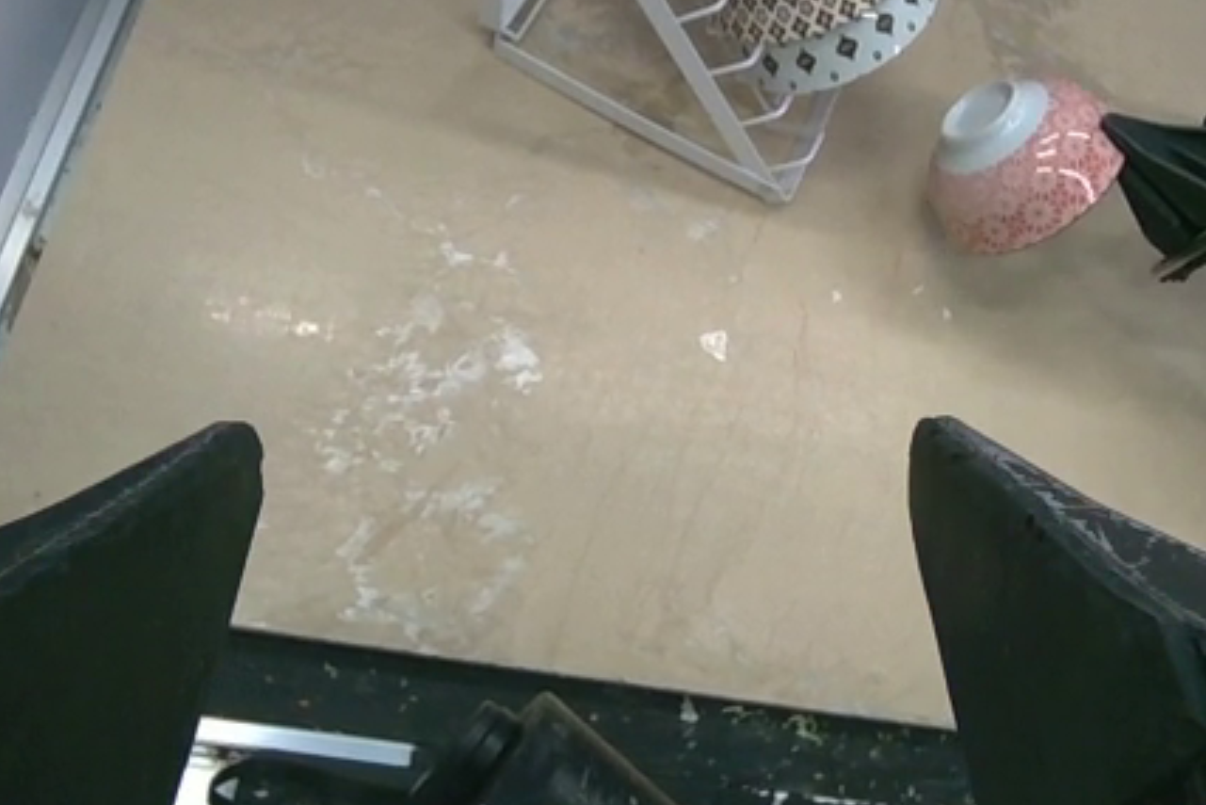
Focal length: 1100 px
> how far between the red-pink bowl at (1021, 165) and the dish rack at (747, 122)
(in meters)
0.147 meters.
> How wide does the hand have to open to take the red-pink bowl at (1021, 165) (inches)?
3.7 inches.
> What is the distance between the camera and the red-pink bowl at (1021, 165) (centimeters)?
57.9 centimeters.
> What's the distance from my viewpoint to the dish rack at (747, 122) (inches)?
23.7 inches.
